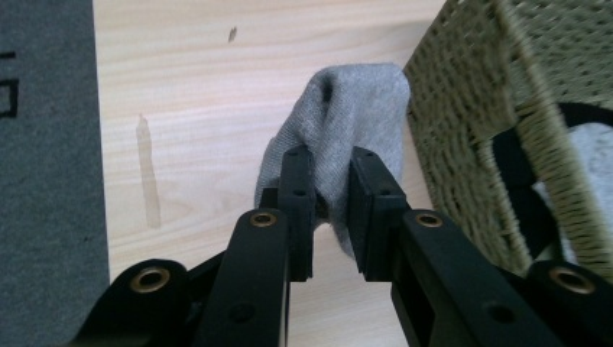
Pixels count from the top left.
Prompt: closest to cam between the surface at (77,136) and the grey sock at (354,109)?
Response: the grey sock at (354,109)

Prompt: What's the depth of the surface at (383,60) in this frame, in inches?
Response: Estimated at 11.1 inches.

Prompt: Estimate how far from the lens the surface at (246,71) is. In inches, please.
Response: Maybe 10.4 inches.

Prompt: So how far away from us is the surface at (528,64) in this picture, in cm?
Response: Close to 14.9 centimeters.

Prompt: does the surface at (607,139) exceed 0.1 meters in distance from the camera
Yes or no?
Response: Yes.

